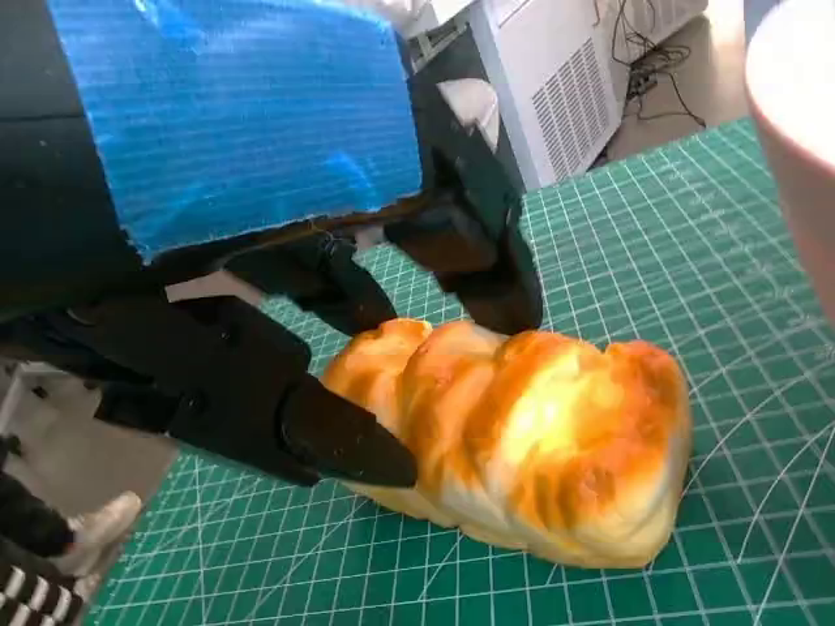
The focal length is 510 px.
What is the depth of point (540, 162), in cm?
153.5
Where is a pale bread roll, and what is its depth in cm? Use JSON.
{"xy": [549, 442], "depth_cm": 12.6}
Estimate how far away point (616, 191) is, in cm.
27.7
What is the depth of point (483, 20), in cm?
131.4
